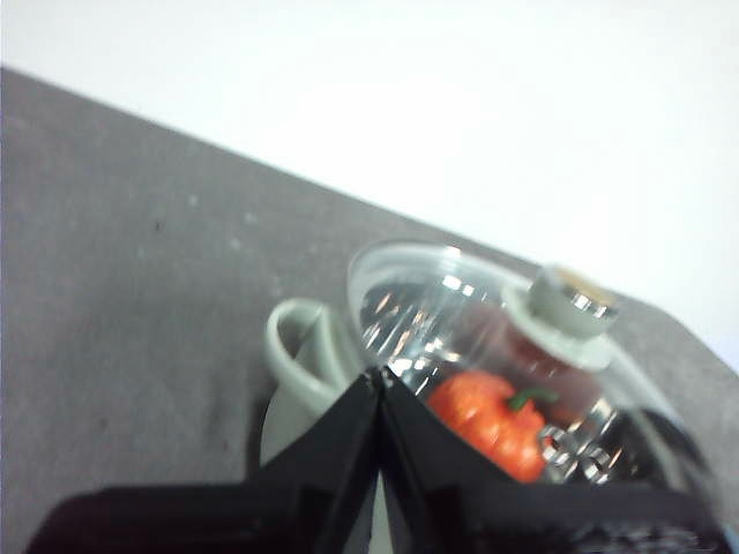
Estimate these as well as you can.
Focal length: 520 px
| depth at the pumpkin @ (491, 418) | 31 cm |
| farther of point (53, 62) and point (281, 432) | point (53, 62) |
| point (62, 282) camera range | 39 cm |
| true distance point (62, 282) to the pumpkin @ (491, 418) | 32 cm |
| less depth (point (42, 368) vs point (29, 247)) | point (42, 368) |
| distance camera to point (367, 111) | 77 cm |
